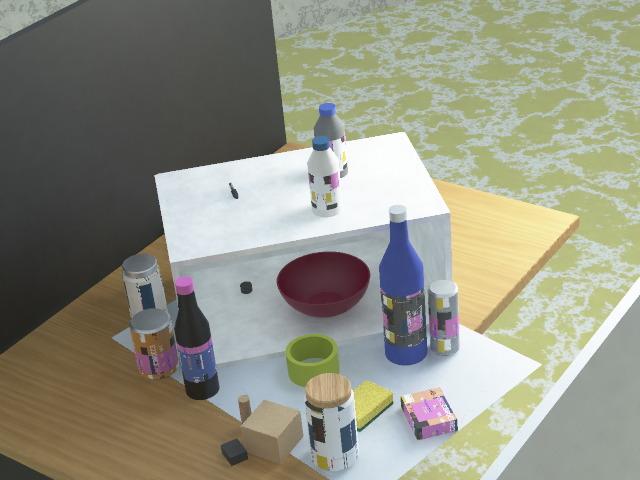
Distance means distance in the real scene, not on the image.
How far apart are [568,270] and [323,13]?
7.480 feet

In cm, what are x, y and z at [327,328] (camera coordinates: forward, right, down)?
(229.2, 1.4, 16.3)

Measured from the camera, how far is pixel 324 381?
6.404ft

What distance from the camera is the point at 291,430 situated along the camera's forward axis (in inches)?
79.62

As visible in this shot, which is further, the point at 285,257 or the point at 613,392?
the point at 285,257

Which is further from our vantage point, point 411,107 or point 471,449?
point 411,107

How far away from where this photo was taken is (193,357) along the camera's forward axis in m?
2.118

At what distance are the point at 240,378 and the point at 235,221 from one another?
0.279m

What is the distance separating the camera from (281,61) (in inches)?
217.20

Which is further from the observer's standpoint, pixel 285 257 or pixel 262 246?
pixel 285 257

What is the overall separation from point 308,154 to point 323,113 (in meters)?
0.163

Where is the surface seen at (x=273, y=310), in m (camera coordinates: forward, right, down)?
(2.355, -0.088, 0.133)

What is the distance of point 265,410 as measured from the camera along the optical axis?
204.3 centimetres

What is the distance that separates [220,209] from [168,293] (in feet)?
0.974

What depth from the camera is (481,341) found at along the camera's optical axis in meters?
2.240

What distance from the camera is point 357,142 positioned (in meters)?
2.405

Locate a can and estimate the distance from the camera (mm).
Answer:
[154,343], 2180 mm

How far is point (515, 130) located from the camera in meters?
4.794
